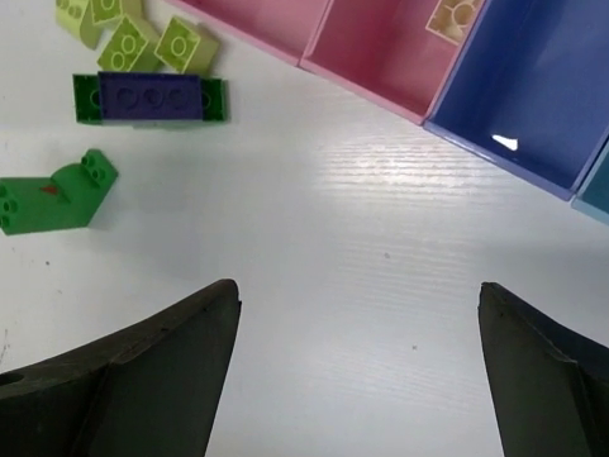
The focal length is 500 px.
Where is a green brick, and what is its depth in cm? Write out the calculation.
Pixel: (185, 48)
Edge pixels: (162, 35), (210, 61)
Span in pixels = √((210 - 162)² + (61 - 35)²) = 55 px
Actual span ≈ 3.9 cm
Distance from the camera = focal length · actual span / span in pixels = 500 · 3.9 / 55 = 35.5 cm
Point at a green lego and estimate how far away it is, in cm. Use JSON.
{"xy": [65, 200], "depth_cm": 39.5}
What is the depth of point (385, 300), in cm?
32.9
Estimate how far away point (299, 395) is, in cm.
36.2
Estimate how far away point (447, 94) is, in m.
0.231
